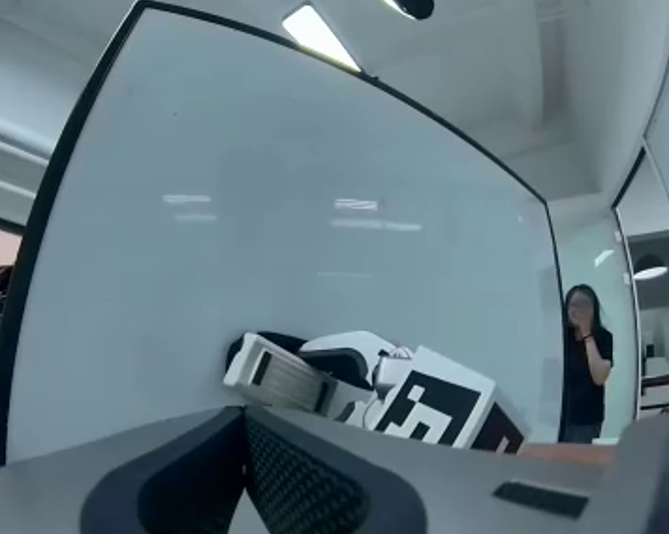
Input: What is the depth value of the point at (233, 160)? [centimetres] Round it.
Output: 30 cm.
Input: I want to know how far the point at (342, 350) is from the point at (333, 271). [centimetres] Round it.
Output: approx 11 cm
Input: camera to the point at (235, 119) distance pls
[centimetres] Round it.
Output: Depth: 31 cm.
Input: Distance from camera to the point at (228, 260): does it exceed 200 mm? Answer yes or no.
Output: yes
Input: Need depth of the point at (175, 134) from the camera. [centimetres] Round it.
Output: That's 26 cm.
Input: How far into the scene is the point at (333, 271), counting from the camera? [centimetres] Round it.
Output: About 34 cm from the camera.
